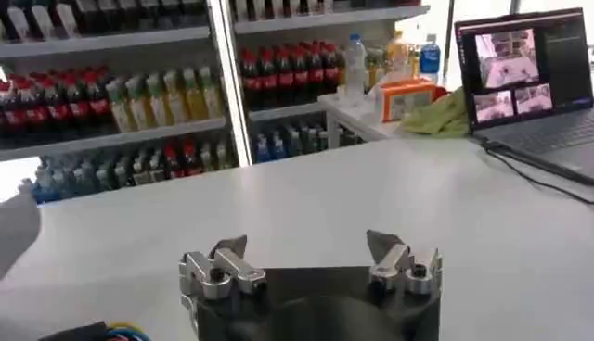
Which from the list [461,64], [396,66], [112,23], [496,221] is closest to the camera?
[496,221]

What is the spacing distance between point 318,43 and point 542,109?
1.034 metres

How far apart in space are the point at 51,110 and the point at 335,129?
1.091 meters

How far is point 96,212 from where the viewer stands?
51.3 centimetres

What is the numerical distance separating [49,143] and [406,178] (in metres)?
1.323

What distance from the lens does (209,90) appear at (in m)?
1.264

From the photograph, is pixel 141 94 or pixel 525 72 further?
pixel 141 94

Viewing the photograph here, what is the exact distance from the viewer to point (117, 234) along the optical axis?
449mm

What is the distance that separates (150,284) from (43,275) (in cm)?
15.2

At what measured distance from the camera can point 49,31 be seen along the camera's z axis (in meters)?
1.091

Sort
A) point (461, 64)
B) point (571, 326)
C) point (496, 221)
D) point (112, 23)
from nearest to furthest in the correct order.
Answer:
point (571, 326)
point (496, 221)
point (461, 64)
point (112, 23)

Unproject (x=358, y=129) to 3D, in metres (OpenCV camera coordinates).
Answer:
(0.177, -0.143, 0.937)

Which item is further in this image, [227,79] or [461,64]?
[227,79]

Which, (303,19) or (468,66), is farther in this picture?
(303,19)

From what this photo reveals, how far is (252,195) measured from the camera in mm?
520

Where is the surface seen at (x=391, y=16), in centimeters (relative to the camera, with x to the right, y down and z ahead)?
(39.9, -70.4, 134.2)

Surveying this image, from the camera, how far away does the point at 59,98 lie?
3.778 feet

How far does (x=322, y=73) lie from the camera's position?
1.352 m

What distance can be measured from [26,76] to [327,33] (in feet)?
4.545

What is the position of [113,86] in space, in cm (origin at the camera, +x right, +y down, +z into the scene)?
(-73.3, -35.0, 119.2)

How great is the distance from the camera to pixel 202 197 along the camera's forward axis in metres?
0.528

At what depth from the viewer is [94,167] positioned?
133.0cm

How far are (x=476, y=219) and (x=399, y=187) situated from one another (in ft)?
0.417
